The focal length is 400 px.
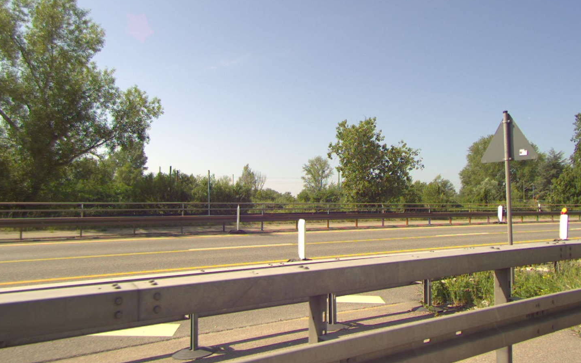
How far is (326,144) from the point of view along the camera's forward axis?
108ft

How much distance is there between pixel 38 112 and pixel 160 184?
6785 millimetres

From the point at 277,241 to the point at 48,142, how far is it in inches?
525

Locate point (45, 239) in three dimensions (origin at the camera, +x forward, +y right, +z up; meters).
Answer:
(13.79, -8.66, -1.96)

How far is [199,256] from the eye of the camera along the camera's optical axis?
11193 mm

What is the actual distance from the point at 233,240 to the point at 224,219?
11.9 feet

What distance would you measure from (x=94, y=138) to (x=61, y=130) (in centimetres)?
223

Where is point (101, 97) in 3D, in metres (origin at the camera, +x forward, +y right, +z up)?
(21.69, -10.43, 4.44)

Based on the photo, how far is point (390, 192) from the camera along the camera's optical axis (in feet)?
106

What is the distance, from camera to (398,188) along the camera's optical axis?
32109mm

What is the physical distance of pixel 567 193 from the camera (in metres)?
49.8

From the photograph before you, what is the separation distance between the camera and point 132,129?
2195 cm

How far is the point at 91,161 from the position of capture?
23.6 metres

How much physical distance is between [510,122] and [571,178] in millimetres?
53199

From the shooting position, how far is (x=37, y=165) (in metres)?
20.2

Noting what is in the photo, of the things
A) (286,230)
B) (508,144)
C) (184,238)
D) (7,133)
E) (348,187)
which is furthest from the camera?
(348,187)

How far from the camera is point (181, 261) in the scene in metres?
10.5

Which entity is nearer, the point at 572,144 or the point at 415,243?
the point at 415,243

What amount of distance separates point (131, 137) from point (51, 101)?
4.41 meters

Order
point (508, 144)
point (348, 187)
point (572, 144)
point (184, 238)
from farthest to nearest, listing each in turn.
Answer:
point (572, 144) → point (348, 187) → point (184, 238) → point (508, 144)

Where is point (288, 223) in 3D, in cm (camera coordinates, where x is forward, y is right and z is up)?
(2238, -14, -229)

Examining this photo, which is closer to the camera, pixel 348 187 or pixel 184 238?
pixel 184 238

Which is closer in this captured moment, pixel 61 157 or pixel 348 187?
pixel 61 157
